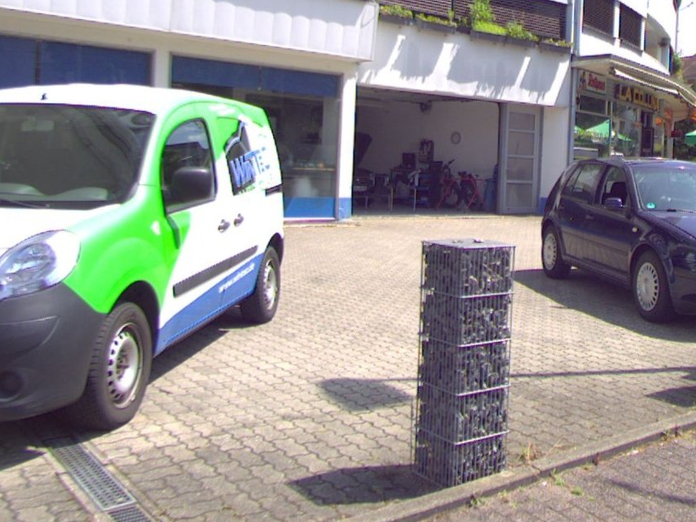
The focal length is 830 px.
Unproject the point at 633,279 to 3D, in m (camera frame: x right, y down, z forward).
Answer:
(2.63, 0.19, 7.42)

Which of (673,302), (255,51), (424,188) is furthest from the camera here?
(424,188)

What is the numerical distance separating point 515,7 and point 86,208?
51.6 feet

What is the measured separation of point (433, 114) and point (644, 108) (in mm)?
8057

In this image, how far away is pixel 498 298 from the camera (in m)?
8.11

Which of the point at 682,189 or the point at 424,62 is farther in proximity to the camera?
the point at 424,62

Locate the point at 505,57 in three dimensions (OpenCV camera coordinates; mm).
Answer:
(3565, -4439, 18308)

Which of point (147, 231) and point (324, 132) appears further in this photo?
point (324, 132)

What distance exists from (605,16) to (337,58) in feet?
29.2

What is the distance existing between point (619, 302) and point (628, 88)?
1617cm

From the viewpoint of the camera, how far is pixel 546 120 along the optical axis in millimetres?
20001

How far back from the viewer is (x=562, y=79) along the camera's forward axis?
19332mm

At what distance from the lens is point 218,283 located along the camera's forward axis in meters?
5.82

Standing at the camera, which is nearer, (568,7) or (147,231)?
(147,231)

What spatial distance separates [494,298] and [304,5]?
8418 mm

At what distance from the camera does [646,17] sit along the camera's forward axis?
81.2 ft

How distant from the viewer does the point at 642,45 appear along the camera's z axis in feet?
76.6

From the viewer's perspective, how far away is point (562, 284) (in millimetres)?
8860

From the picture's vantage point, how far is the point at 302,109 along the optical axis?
85.3 ft

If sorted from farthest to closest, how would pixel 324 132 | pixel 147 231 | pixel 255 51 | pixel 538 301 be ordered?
pixel 324 132 > pixel 255 51 > pixel 538 301 > pixel 147 231

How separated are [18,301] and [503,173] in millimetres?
16430

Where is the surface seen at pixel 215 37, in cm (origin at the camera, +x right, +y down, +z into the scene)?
(-219, -363, 1419)

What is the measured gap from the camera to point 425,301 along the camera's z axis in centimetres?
788
